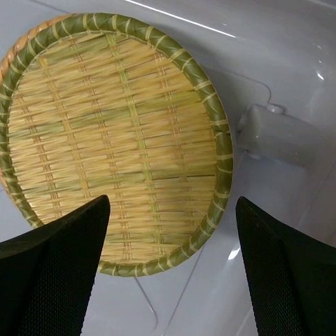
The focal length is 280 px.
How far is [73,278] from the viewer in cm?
10.3

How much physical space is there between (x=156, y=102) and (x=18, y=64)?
9.9 cm

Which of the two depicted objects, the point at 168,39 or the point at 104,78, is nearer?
the point at 168,39

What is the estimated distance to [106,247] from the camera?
20.8 centimetres

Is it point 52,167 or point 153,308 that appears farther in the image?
point 153,308

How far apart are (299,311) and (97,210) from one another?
0.09m

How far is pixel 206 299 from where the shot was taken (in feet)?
0.76

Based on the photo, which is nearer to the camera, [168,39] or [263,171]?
[168,39]

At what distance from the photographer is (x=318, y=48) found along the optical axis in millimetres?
154

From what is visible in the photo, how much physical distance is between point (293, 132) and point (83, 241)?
137 mm

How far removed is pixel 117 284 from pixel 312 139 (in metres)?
0.20

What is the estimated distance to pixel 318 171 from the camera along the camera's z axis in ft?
0.61

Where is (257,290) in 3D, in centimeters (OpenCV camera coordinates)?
(3.4, 4.7, 10.3)

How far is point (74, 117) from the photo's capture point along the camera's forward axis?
7.51 inches

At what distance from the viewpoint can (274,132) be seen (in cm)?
17.2

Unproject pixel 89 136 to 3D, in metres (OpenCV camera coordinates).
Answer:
(-0.054, -0.022, 0.192)

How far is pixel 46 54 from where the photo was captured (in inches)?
7.10
